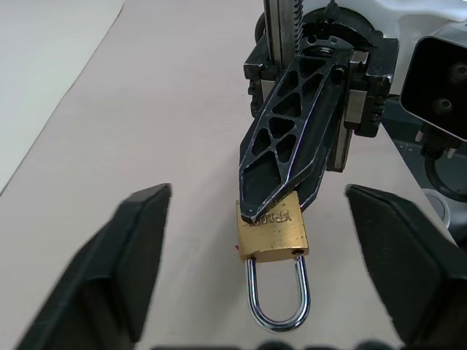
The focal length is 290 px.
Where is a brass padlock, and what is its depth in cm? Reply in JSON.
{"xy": [276, 238], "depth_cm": 9.2}
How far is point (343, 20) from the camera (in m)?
0.13
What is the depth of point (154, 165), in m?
0.28
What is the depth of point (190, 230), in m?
0.23
